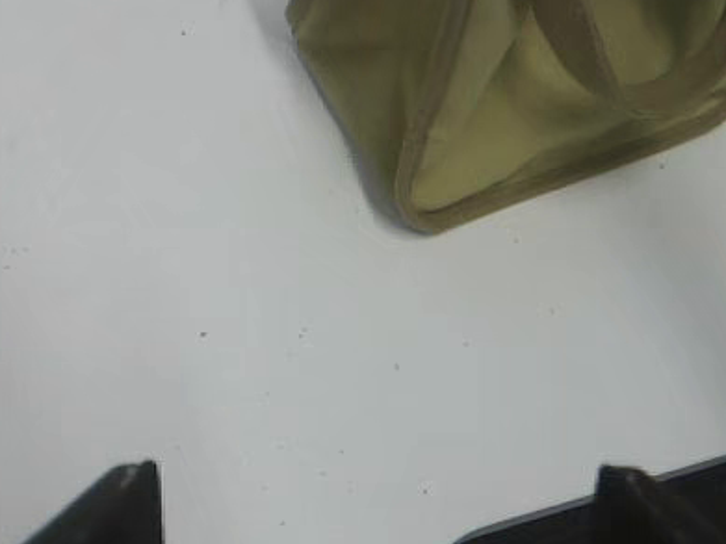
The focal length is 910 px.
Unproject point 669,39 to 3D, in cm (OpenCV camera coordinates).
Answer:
(13.7, -10.4, 41.2)

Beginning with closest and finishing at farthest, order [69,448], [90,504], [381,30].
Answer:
[90,504], [69,448], [381,30]

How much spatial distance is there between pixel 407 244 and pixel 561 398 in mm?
105

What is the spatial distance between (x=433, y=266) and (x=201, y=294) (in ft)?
0.370

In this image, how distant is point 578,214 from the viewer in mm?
476

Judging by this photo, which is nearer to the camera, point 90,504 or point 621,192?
point 90,504

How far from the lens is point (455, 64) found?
0.369m

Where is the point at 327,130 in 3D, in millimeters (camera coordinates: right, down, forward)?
(-19, -74, 482)

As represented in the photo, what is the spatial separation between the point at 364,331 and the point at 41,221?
6.20 inches

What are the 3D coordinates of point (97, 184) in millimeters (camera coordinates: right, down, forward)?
(-127, -42, 440)

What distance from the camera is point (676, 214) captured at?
48.6 centimetres

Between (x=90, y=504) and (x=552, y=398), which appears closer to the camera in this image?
(x=90, y=504)

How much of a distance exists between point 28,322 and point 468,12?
0.738 feet

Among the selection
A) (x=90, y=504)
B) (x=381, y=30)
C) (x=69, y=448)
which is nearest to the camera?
(x=90, y=504)

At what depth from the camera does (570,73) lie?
1.301 feet

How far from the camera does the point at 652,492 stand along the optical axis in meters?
0.107

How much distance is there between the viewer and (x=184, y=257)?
425mm

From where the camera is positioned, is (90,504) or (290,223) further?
(290,223)

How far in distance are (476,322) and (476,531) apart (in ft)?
0.327

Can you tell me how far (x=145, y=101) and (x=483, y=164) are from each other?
7.00 inches

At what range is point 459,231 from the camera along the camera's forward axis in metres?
0.458

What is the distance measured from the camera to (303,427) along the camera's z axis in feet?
1.275

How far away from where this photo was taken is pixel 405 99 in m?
0.433
